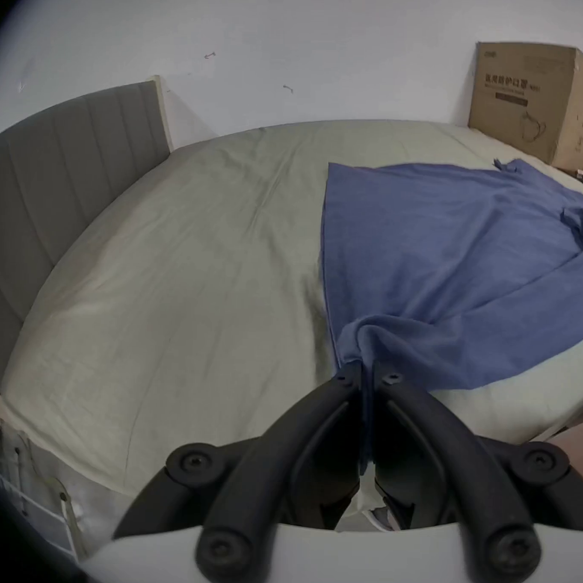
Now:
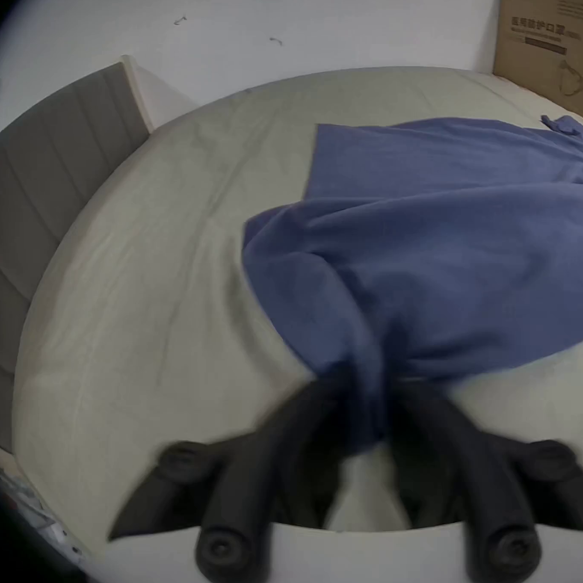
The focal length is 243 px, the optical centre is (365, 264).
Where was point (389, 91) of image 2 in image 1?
[378, 141]
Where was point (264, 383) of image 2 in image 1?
[306, 274]
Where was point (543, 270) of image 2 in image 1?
[458, 235]
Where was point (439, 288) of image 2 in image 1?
[397, 237]
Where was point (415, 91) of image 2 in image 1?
[398, 142]
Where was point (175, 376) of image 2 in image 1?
[244, 277]
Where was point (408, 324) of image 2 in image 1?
[380, 249]
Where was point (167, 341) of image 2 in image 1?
[237, 263]
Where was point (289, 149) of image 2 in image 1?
[309, 176]
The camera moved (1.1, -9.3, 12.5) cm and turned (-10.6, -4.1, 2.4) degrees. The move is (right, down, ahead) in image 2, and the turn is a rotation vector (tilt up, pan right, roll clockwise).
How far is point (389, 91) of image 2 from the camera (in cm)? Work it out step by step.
In image 1: (378, 141)
Lens distortion: too large to triangulate
Depth ≈ 43.3 cm
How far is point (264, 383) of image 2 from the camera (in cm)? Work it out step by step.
In image 1: (306, 274)
Lens distortion: too large to triangulate
Depth ≈ 11.0 cm
